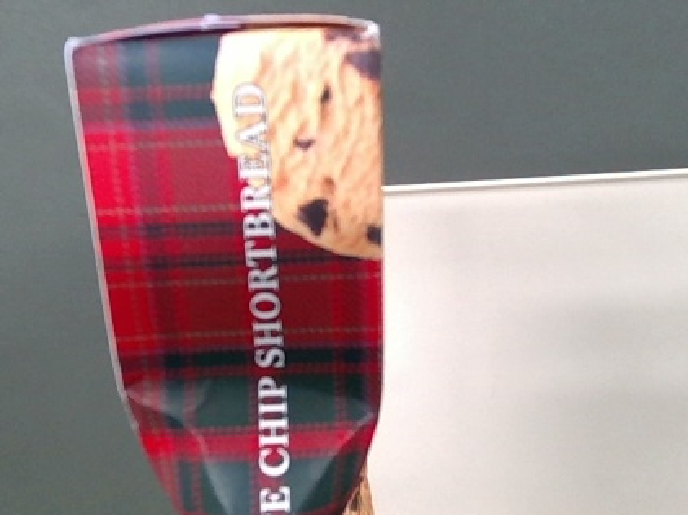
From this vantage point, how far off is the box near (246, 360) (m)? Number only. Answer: 0.085
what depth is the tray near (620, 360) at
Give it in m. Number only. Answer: 0.434
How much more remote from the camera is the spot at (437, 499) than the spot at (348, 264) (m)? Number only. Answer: 0.366
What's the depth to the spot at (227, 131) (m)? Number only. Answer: 0.080
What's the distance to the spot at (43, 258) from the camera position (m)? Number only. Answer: 0.411
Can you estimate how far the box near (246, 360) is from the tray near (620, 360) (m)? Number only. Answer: 0.408
